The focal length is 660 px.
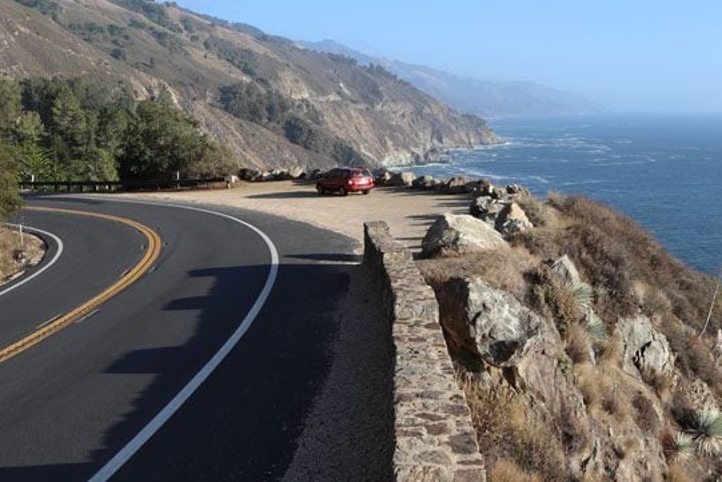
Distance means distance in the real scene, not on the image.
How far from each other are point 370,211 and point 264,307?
1225 centimetres

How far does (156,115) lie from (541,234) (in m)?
38.6

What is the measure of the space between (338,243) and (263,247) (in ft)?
6.75

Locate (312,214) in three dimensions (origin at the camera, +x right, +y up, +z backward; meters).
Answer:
(-1.70, 1.00, -24.44)

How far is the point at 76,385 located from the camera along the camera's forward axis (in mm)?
9224

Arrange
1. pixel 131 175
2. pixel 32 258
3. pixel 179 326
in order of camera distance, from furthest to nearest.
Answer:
pixel 131 175 > pixel 32 258 > pixel 179 326

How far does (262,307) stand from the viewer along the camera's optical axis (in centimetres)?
1242

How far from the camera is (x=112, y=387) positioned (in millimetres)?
9069

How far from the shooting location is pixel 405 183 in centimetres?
3148

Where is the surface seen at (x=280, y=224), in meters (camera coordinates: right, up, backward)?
(-2.62, 0.56, -22.42)

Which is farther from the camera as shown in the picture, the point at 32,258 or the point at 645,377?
the point at 32,258

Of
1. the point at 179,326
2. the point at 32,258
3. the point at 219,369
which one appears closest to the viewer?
the point at 219,369

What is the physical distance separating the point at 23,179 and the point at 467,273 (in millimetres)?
48350

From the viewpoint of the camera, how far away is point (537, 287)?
40.7 feet

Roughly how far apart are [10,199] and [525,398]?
2007 centimetres

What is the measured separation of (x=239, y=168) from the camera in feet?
142

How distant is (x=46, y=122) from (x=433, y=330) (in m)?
80.4

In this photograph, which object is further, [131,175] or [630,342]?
[131,175]

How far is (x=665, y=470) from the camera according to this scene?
37.3ft

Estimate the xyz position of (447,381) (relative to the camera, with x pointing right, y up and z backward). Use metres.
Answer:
(0.95, -1.51, -7.14)

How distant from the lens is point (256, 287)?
45.9 feet

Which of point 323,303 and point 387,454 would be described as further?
point 323,303

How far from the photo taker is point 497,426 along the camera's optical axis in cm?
820
